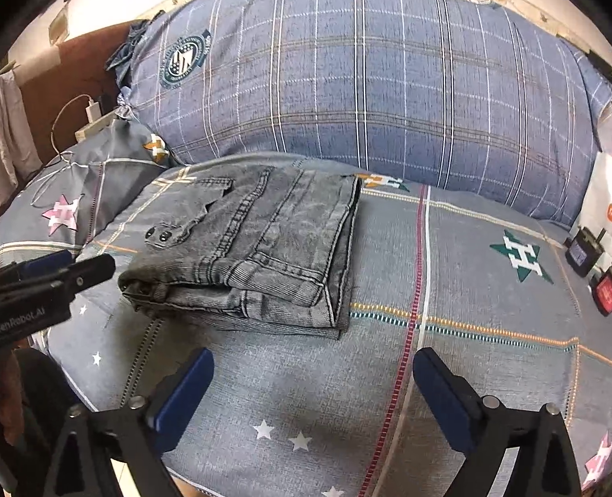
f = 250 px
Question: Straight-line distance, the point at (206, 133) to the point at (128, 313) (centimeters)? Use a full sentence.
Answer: The real-world distance between the point at (206, 133) and the point at (128, 313) is approximately 43.1 cm.

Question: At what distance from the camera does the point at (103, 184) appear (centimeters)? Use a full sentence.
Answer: The point at (103, 184) appears at a camera distance of 36.2 cm.

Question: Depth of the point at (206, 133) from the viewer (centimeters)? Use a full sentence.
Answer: Relative to the camera, the point at (206, 133) sits at a depth of 50.9 cm.

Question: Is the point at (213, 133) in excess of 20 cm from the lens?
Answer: yes

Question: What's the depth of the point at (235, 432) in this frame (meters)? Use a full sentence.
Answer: The distance between the lens and the point at (235, 432) is 0.160 m.

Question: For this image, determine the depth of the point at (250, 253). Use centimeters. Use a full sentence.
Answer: Seen from the camera, the point at (250, 253) lies at a depth of 23.8 cm.

